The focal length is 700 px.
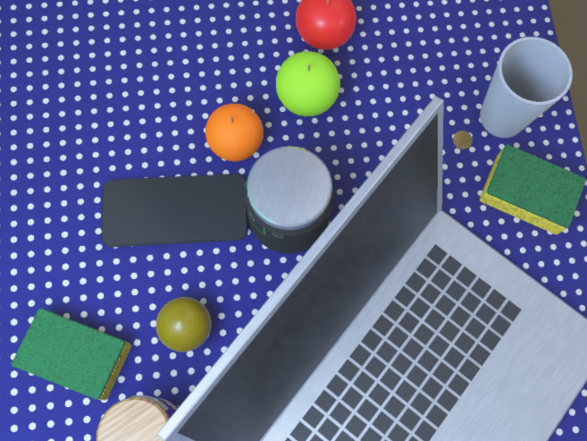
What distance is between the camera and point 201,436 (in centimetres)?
54.2

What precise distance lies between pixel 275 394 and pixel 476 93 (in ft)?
1.35

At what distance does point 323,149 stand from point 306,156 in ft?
0.37

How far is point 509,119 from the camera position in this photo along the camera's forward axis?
72.8 cm

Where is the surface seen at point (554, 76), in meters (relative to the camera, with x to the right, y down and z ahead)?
(0.269, -0.149, 0.715)

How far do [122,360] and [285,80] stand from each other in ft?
1.08

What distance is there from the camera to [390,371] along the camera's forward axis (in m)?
0.70

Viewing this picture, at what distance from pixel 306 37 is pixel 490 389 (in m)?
0.42

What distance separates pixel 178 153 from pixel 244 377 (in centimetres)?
31.2

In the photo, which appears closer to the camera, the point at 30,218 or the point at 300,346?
the point at 300,346

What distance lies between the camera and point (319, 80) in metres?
0.73

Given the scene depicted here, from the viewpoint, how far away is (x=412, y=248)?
0.74m

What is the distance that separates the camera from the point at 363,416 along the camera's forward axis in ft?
2.25

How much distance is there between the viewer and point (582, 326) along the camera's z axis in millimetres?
715

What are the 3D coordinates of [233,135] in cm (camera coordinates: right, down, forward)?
(-6.1, -8.7, 72.3)

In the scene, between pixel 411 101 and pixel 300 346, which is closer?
pixel 300 346

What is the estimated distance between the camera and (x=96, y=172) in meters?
0.77

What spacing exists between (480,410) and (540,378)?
7.1 cm

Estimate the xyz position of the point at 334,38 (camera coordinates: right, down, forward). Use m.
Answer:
(0.045, -0.199, 0.768)

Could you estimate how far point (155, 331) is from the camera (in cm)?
72.1
